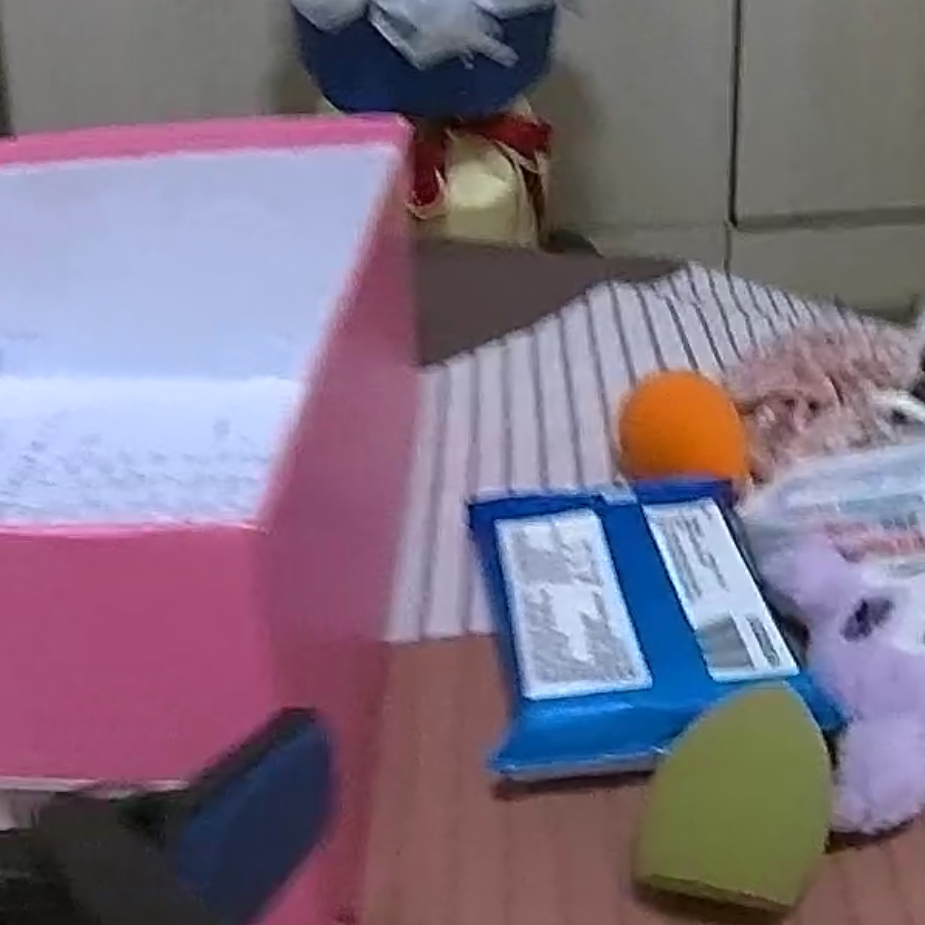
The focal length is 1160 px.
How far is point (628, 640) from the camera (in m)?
0.284
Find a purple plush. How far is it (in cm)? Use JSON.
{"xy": [919, 645], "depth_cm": 26.6}
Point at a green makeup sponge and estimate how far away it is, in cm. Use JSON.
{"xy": [738, 798], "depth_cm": 22.7}
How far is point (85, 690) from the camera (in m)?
0.174
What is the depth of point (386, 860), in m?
0.245
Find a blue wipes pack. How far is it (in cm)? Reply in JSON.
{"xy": [626, 601], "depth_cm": 30.2}
